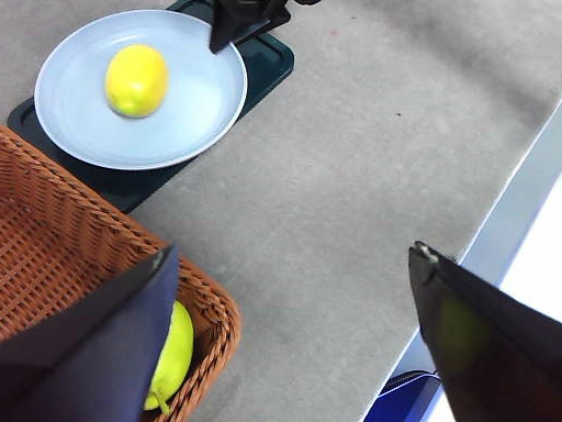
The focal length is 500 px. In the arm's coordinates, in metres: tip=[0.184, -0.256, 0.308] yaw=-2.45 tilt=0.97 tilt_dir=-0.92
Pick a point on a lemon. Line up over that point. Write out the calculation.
Lemon: at (135, 78)
Spot straight below the gripper: below the picture
Error right in the picture ≈ -0.139 m
Error up in the picture ≈ 0.288 m
Picture right, in the arm's axes = (cos(yaw), sin(yaw)) = (cos(-2.45), sin(-2.45)) = (-0.770, -0.638)
Picture up, in the arm's axes = (-sin(yaw), cos(yaw)) = (0.638, -0.770)
Move = error right × picture right + error up × picture up = -0.139 × (-0.770, -0.638) + 0.288 × (0.638, -0.770) = (0.291, -0.133) m
Goal = tip + move = (0.184, -0.256) + (0.291, -0.133) = (0.475, -0.389) m
Length of the move = √(0.291² + (-0.133)²) = 0.320 m
Lined up already (within 0.02 m)? 0.320 ≥ 0.02, so no
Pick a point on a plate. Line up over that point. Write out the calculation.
Plate: at (193, 114)
Spot straight below the gripper: below the picture
Error right in the picture ≈ -0.089 m
Error up in the picture ≈ 0.284 m
Picture right, in the arm's axes = (cos(yaw), sin(yaw)) = (cos(-2.45), sin(-2.45)) = (-0.770, -0.638)
Picture up, in the arm's axes = (-sin(yaw), cos(yaw)) = (0.638, -0.770)
Move = error right × picture right + error up × picture up = -0.089 × (-0.770, -0.638) + 0.284 × (0.638, -0.770) = (0.250, -0.162) m
Goal = tip + move = (0.184, -0.256) + (0.250, -0.162) = (0.434, -0.418) m
Length of the move = √(0.250² + (-0.162)²) = 0.298 m
Lined up already (within 0.02 m)? 0.298 ≥ 0.02, so no
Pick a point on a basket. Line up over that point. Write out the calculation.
Basket: at (1, 224)
Spot straight below the gripper: below the picture
Error right in the picture ≈ -0.239 m
Error up in the picture ≈ 0.157 m
Picture right, in the arm's axes = (cos(yaw), sin(yaw)) = (cos(-2.45), sin(-2.45)) = (-0.770, -0.638)
Picture up, in the arm's axes = (-sin(yaw), cos(yaw)) = (0.638, -0.770)
Move = error right × picture right + error up × picture up = -0.239 × (-0.770, -0.638) + 0.157 × (0.638, -0.770) = (0.284, 0.032) m
Goal = tip + move = (0.184, -0.256) + (0.284, 0.032) = (0.468, -0.224) m
Length of the move = √(0.284² + 0.032²) = 0.286 m
Lined up already (within 0.02 m)? 0.286 ≥ 0.02, so no
